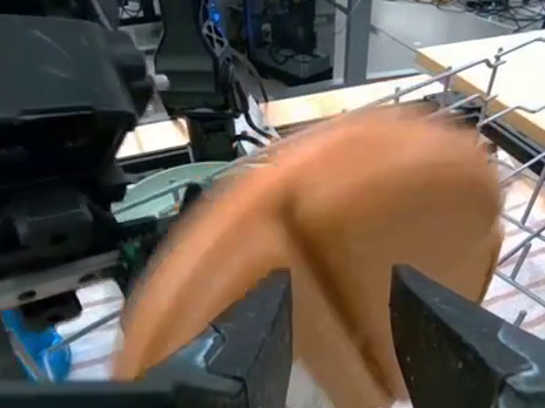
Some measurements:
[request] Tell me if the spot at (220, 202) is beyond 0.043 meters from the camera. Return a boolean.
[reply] True
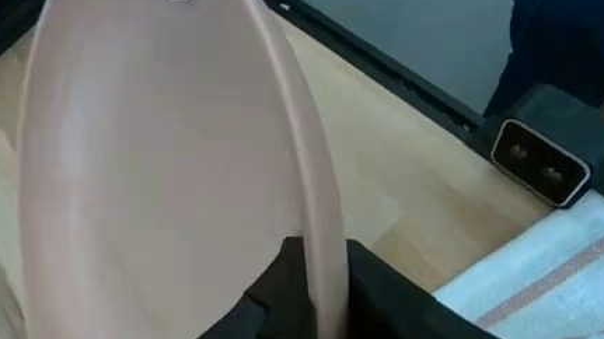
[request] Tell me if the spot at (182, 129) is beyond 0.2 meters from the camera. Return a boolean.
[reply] False
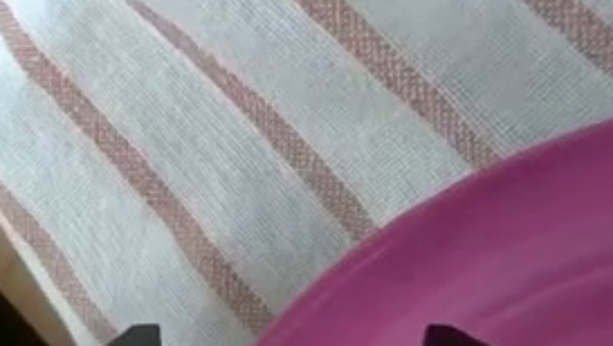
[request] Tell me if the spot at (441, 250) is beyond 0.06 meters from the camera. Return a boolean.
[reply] True
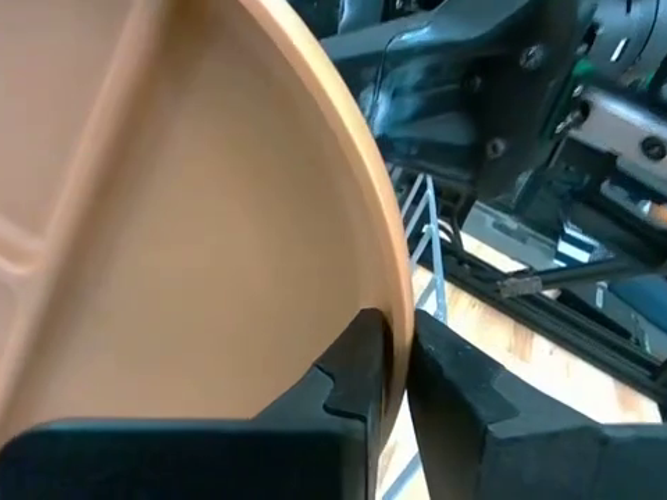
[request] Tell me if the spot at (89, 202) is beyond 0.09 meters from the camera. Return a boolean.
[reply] True
